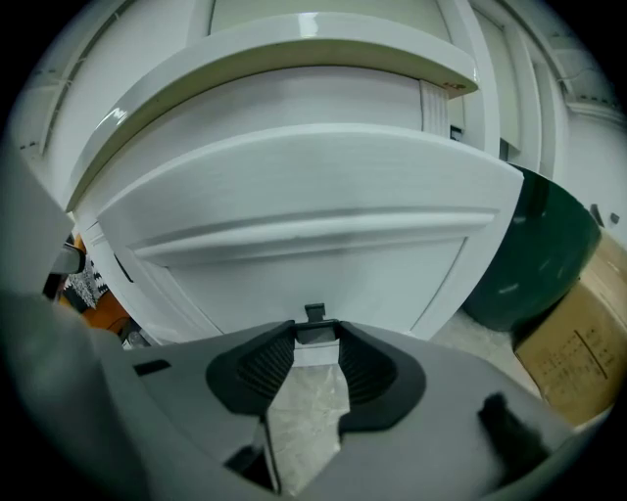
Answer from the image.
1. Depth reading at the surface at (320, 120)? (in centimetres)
12.8 cm
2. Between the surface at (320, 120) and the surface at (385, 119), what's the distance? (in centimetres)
7.6 cm
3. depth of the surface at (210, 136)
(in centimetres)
13.0 cm
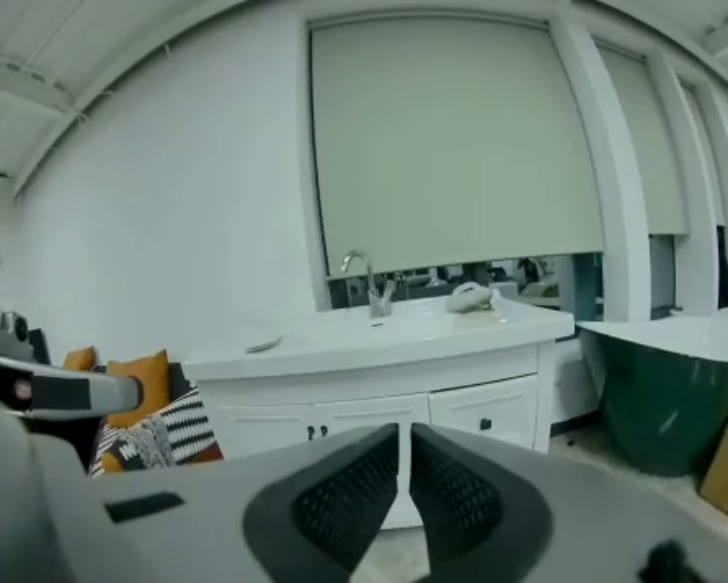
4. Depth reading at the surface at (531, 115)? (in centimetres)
105.6 cm
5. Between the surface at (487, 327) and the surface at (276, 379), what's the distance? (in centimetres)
53.3 cm
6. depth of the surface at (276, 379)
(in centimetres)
60.6 cm
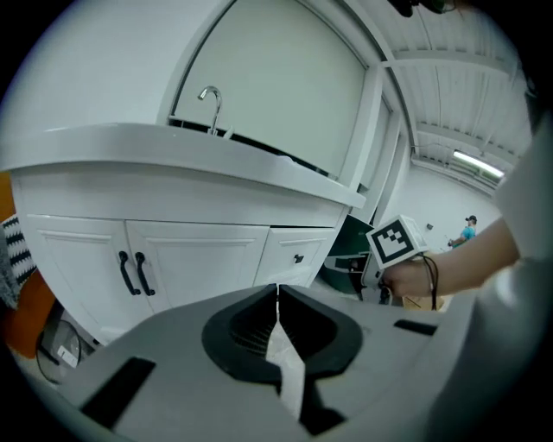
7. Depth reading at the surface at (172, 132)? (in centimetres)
11.6 cm
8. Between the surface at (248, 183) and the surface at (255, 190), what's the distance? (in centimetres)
2.1 cm
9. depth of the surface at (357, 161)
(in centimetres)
123.4 cm
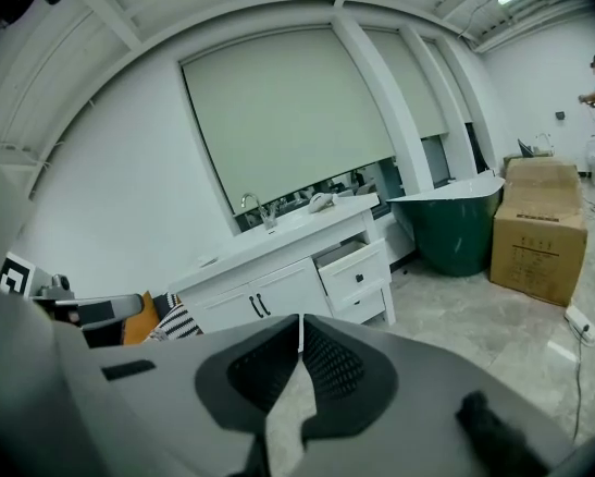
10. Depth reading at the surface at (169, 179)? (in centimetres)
98.2 cm
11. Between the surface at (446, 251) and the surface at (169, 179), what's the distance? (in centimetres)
198.3 cm
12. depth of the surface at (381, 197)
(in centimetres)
187.0 cm
